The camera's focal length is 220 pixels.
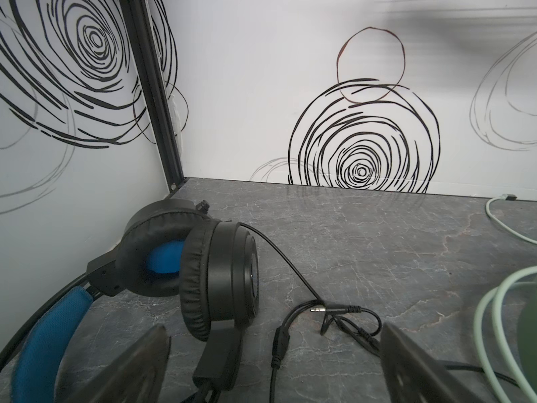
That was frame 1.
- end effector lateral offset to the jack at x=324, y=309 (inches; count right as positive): 2.2
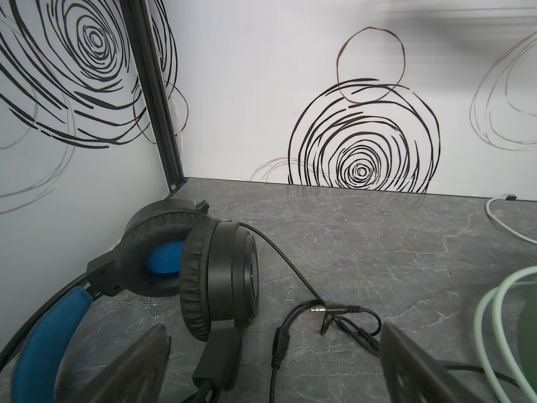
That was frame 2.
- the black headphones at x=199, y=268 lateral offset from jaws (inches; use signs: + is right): -2.2
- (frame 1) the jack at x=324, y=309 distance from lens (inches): 9.7
